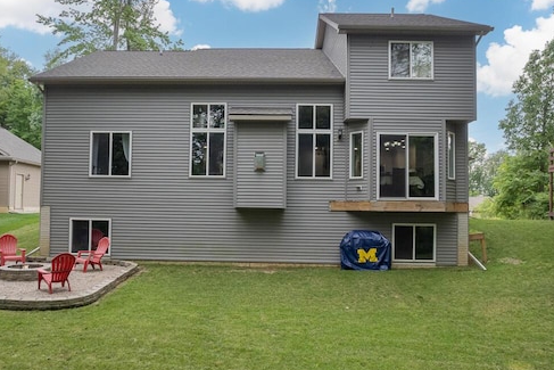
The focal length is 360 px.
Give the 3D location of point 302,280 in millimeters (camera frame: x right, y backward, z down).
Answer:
(594, -8839, 2340)

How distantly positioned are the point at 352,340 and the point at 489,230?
964 cm

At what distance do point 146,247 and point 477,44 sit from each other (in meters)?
11.0

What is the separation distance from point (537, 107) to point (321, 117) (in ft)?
77.3

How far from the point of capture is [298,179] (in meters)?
10.5

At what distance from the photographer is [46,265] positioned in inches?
351

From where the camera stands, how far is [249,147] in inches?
400

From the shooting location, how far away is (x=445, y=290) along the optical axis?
8161 millimetres

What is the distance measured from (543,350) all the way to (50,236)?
11574 millimetres

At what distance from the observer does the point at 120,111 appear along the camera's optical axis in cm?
1057

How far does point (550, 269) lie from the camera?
29.6ft

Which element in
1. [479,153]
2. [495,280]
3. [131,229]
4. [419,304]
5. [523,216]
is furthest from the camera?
[479,153]

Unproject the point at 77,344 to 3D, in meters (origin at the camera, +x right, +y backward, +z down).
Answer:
(-2.62, -4.51, 2.09)

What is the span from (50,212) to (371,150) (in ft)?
31.2

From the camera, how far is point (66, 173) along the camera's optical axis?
1036 cm

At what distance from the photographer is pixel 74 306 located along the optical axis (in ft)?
20.0

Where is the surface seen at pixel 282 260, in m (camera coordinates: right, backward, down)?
(0.15, -10.48, 2.19)

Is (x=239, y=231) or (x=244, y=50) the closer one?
(x=239, y=231)

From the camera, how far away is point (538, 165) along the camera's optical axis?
26012mm

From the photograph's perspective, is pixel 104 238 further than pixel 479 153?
No

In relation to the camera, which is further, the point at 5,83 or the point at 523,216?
the point at 5,83

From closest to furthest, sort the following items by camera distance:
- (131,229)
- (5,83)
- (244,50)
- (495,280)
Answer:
(495,280) → (131,229) → (244,50) → (5,83)

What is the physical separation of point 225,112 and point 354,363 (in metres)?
8.04
